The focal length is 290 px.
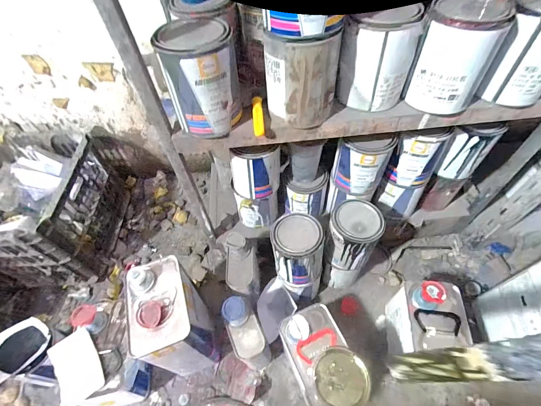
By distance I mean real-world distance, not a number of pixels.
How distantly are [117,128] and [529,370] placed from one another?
1.018 meters

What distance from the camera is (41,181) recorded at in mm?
801

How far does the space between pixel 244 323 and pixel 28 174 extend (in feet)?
2.321

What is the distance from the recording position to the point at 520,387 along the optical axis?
0.601m

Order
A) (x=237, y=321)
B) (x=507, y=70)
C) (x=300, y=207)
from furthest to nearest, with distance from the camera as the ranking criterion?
(x=300, y=207), (x=237, y=321), (x=507, y=70)

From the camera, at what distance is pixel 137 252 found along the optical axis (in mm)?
891

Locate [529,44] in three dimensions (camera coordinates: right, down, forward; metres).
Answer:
(0.363, -0.221, 0.401)

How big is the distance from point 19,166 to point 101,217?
24.9cm

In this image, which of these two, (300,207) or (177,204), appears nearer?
(300,207)

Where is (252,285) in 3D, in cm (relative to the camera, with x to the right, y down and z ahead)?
(-4.0, 18.7, 65.5)

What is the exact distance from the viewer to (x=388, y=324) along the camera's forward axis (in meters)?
0.709

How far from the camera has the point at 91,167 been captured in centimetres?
80.2

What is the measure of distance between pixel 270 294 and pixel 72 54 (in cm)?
75.0

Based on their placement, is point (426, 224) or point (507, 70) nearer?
point (507, 70)

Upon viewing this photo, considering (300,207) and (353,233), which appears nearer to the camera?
(353,233)

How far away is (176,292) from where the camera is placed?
538 millimetres

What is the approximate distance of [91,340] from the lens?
585 millimetres

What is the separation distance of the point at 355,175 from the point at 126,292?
19.73 inches

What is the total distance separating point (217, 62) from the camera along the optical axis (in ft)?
1.244

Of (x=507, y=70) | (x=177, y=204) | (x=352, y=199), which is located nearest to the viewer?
(x=507, y=70)

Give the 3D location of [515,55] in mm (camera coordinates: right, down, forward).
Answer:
(358, -215, 418)

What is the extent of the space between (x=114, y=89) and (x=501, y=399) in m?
1.170

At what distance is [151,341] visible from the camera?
1.605 feet
